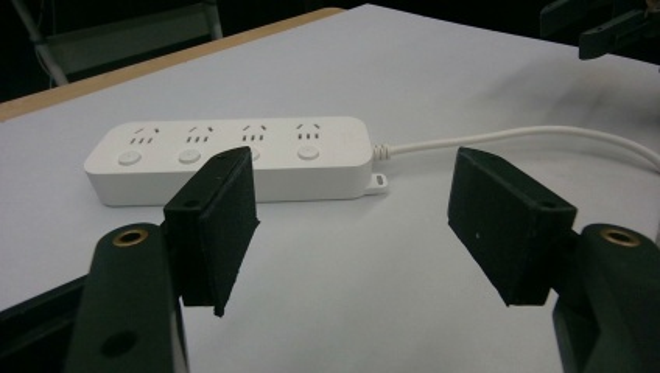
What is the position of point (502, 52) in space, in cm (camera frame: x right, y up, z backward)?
(24.4, 19.2, -47.7)

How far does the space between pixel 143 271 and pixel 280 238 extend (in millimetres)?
164

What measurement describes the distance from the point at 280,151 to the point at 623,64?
48.3cm

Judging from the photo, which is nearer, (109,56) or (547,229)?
(547,229)

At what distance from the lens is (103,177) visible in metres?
0.227

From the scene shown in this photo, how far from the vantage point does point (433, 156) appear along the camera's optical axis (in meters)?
0.291

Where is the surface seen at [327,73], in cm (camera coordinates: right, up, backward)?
(-0.3, 14.2, -42.3)

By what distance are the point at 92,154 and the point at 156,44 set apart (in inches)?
73.16

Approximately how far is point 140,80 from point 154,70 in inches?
2.74

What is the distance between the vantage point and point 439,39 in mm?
522

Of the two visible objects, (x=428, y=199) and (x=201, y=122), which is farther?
(x=201, y=122)

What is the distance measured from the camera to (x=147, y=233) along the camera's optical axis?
0.239ft

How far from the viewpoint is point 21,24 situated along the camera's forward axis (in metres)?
1.370

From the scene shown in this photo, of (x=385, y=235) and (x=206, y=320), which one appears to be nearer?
(x=206, y=320)

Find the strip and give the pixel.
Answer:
(234, 154)

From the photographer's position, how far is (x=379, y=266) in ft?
0.679

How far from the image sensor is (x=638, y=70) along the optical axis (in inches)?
16.67

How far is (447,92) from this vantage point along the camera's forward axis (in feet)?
1.256
